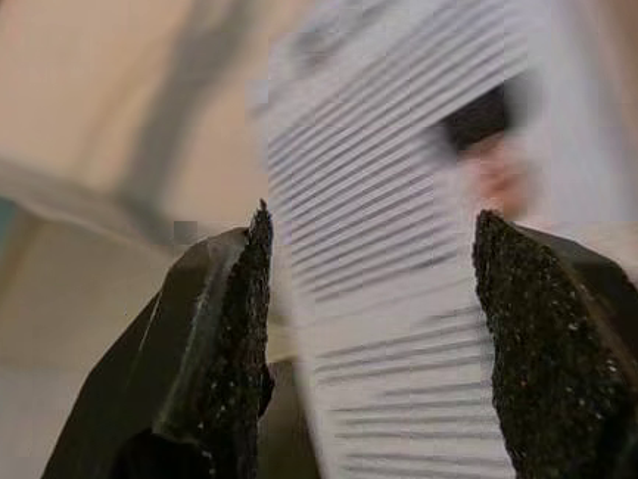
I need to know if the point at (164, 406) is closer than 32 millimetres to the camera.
nope

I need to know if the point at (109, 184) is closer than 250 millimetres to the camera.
nope

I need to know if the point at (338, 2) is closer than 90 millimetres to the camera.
nope

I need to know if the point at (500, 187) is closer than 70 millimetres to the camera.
nope

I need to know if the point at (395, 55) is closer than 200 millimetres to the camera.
yep

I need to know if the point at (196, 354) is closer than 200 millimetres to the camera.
yep

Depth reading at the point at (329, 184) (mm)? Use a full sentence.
The point at (329, 184) appears at a camera distance of 195 millimetres.

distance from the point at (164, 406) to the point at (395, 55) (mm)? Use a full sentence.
Taking depth into account, the point at (164, 406) and the point at (395, 55) are 134 millimetres apart.

